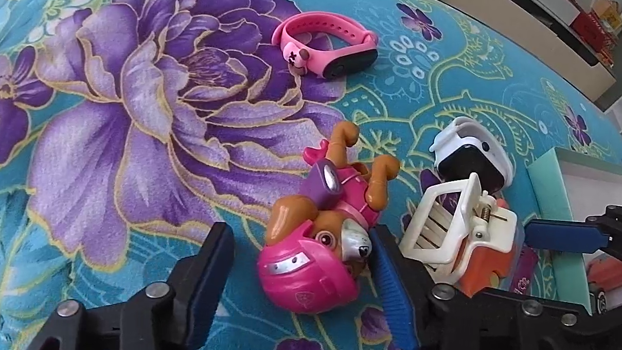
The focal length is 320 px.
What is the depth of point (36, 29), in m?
0.14
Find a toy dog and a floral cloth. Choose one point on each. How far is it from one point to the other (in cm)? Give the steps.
Toy dog: at (316, 251), depth: about 9.5 cm
Floral cloth: at (99, 98), depth: about 13.5 cm
Offset in the image plane: about 12.0 cm
Depth offset = 13.5 - 9.5 = 4.0 cm
Total distance = sqrt(offset in the image plane^2 + depth offset^2) = sqrt(12.0^2 + 4.0^2) = 12.6 cm
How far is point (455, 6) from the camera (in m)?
1.10
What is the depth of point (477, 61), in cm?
24.8
